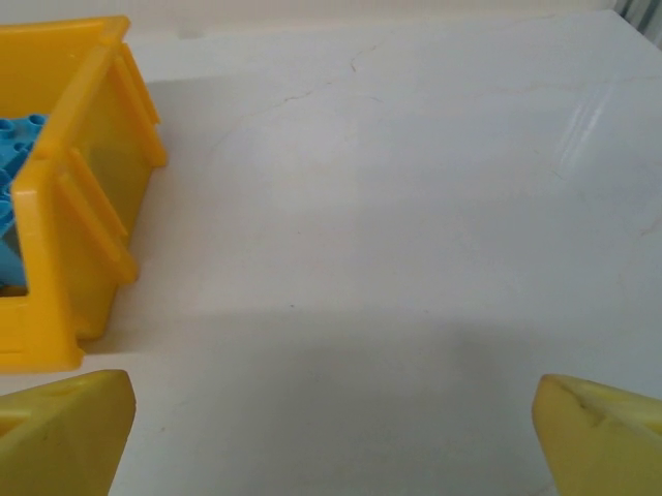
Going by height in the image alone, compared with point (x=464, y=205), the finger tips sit lower.
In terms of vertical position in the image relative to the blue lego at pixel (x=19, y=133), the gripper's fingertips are further down.
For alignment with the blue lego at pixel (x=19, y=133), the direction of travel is left.
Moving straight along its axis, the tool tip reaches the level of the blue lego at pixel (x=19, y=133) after 14.4 centimeters.
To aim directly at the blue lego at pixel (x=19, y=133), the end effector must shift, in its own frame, up.
